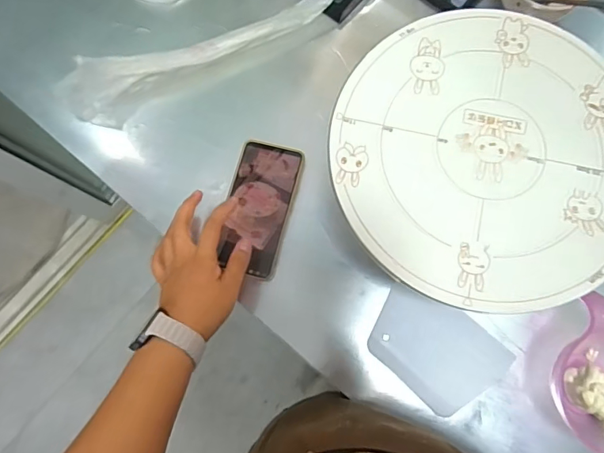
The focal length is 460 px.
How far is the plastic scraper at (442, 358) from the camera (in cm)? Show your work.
Edge pixels: (391, 286), (501, 379)
True size ~ 16.0 cm
Apparent size = sqrt((501 - 391)**2 + (379 - 286)**2) = 144 px
Distance = focal length * true size / apparent size = 460 * 16.0 / 144 = 51.1 cm
